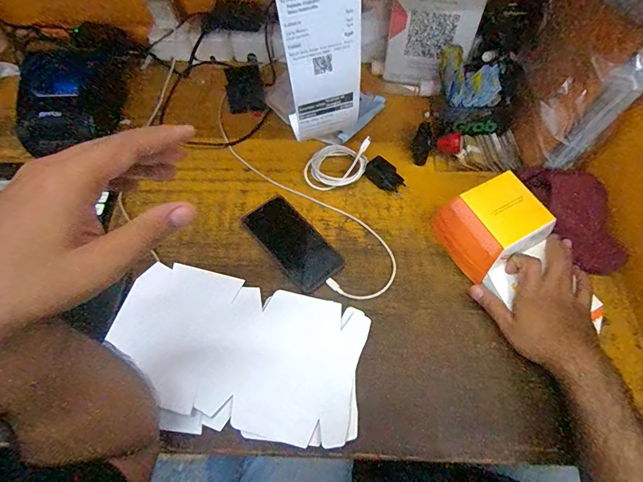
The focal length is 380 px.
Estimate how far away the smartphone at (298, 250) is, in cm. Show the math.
Opposite edges: (259, 205), (325, 282)
True span across the line of sight ~ 15.3 cm
Span in pixels = sqrt((325 - 259)**2 + (282 - 205)**2) = 101 px
Distance = focal length * true span / span in pixels = 380 * 15.3 / 101 = 57.6 cm
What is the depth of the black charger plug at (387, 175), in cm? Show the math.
Opposite edges: (366, 165), (399, 193)
True span across the line of sight ~ 7.1 cm
Span in pixels = sqrt((399 - 366)**2 + (193 - 165)**2) = 43 px
Distance = focal length * true span / span in pixels = 380 * 7.1 / 43 = 62.7 cm
